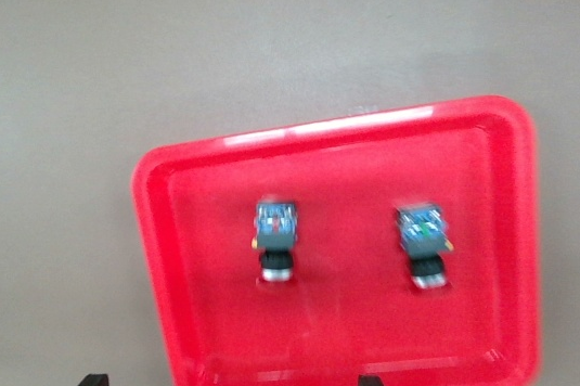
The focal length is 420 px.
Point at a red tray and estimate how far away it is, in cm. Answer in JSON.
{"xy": [254, 346], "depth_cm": 41.6}
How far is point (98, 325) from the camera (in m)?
0.43
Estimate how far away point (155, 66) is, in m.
0.37
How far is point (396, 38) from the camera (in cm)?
34.4
